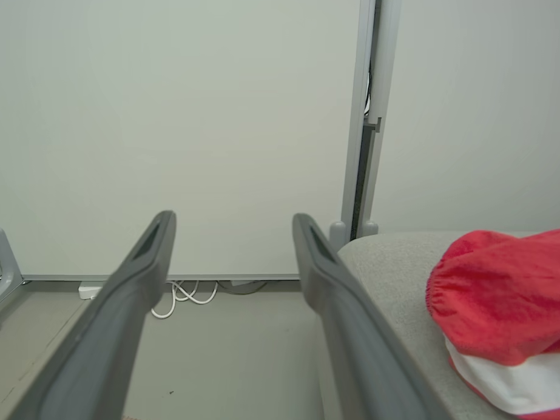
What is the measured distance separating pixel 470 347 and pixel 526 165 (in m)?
0.695

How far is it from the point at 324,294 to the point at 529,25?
0.832 metres

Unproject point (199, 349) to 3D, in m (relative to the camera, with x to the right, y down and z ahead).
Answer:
(-0.193, 0.336, 0.698)

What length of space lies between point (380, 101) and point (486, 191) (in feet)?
1.162

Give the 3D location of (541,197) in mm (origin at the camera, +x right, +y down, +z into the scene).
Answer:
(636, -31, 796)

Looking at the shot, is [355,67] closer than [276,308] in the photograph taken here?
Yes

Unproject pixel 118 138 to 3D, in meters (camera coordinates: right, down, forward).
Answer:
(-0.385, -0.172, 0.660)

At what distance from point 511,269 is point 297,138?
50.7 centimetres

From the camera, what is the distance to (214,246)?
799 mm

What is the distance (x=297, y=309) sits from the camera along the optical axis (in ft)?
2.746

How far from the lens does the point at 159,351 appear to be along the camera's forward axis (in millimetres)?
683

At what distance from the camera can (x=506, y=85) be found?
67.8cm

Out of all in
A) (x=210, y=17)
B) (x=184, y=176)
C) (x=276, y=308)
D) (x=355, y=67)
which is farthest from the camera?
(x=276, y=308)

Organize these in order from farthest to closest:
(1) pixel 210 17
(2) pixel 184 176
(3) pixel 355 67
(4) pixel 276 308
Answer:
(4) pixel 276 308
(2) pixel 184 176
(3) pixel 355 67
(1) pixel 210 17

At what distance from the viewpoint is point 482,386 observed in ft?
0.807

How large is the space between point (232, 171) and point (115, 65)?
1.141 ft

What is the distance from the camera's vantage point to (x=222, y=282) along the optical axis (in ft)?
3.014

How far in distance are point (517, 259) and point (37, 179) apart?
0.923 metres

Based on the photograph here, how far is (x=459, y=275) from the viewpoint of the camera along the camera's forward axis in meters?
0.290

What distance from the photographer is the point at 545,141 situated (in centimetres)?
73.6

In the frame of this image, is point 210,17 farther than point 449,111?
No

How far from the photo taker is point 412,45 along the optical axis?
63.3 cm
